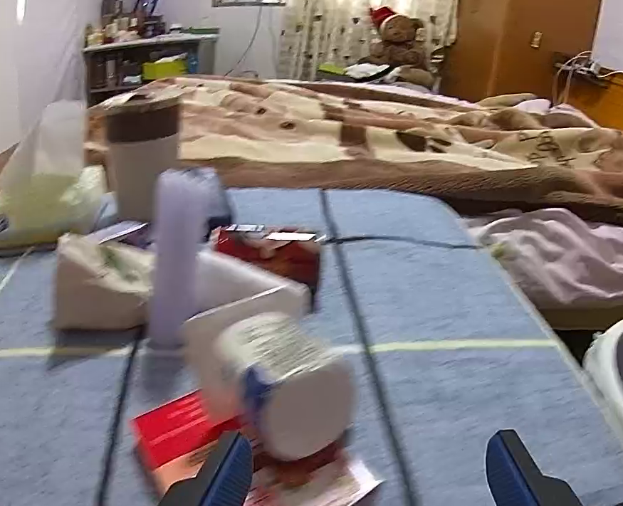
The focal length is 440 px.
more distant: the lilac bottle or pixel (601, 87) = pixel (601, 87)
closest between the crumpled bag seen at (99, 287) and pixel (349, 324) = the crumpled bag seen at (99, 287)
